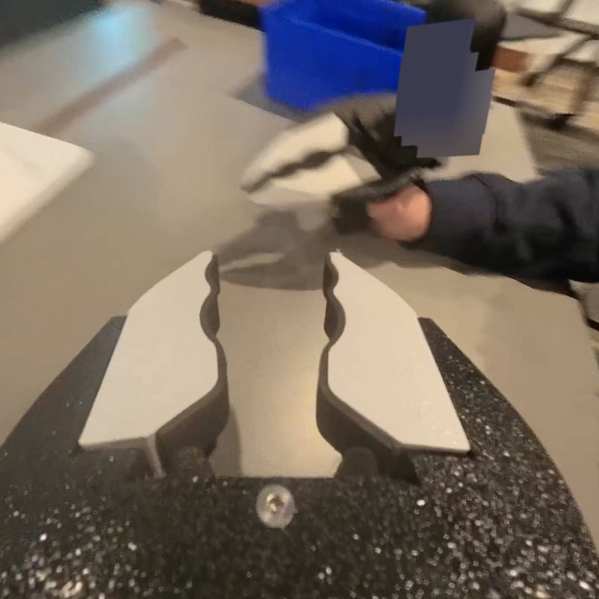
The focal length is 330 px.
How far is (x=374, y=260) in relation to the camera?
325mm

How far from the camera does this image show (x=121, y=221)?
0.951 feet

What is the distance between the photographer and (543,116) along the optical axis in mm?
2347

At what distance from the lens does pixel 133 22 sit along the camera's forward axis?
1.777ft

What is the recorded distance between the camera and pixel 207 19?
606mm

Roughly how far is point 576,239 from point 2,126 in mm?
599

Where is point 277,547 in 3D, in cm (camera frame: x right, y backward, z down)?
(-0.3, -4.8, 3.4)

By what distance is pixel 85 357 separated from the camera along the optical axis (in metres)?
0.076

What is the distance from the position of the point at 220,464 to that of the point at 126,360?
155 millimetres

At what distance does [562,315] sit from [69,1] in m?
1.351

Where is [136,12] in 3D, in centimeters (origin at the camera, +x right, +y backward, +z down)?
(-31.7, -56.9, -55.7)

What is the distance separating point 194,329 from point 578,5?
4.118 metres

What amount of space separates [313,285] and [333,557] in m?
0.251

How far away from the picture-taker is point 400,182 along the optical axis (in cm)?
23.5

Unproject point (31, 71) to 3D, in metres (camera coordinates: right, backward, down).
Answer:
(-0.371, -0.397, -0.315)

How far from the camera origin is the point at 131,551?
0.045 m

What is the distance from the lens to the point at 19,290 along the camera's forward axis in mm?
234

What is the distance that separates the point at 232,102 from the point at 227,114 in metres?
0.037
